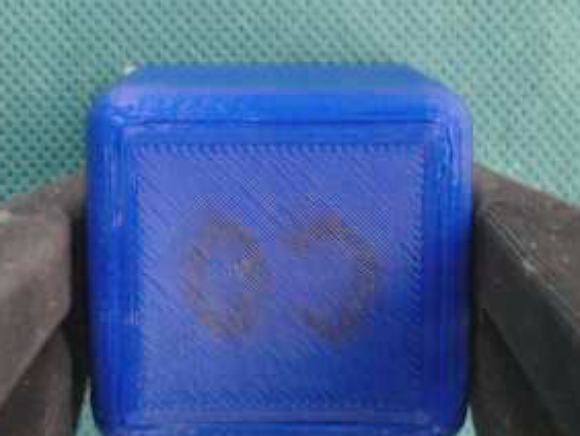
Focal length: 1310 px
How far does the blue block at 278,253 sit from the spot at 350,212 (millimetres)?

8 millimeters.

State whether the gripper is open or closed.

Partly open, around a block

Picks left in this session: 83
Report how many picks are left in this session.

83 picks

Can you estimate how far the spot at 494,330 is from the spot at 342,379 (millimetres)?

20 millimeters.

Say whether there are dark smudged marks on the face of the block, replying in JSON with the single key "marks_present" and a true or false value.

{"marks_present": true}

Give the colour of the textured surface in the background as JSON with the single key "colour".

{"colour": "green"}

